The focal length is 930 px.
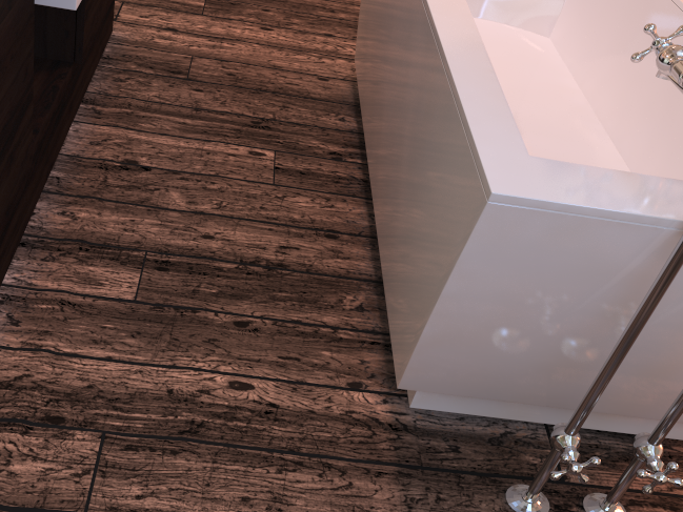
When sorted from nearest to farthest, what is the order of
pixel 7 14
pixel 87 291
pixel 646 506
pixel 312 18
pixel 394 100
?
1. pixel 7 14
2. pixel 646 506
3. pixel 87 291
4. pixel 394 100
5. pixel 312 18

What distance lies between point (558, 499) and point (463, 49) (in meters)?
0.90

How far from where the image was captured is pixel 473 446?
6.26 feet

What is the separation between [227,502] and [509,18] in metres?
2.16

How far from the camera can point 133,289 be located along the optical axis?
210 centimetres

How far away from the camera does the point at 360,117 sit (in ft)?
10.2

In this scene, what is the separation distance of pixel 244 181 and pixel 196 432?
100cm

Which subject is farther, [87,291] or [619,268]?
[87,291]

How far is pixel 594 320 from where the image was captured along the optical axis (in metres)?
1.60

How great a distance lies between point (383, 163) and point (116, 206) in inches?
27.1

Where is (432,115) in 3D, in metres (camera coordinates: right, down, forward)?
(0.17, -0.27, 1.82)

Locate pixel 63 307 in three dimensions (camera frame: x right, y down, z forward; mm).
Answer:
(-604, 112, 1996)

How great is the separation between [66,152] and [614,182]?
1.60 metres

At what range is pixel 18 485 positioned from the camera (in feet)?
5.20

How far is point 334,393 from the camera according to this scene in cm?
195

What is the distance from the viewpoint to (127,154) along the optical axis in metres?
2.60

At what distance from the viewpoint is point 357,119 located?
3096mm

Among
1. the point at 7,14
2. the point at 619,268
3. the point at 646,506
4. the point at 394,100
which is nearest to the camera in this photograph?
the point at 619,268

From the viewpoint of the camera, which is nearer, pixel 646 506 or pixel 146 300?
pixel 646 506

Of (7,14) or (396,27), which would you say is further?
(396,27)

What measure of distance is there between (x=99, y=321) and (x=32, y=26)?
62 centimetres

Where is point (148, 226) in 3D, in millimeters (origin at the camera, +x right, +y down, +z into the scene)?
(-483, -74, 2322)

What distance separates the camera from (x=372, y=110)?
264 centimetres
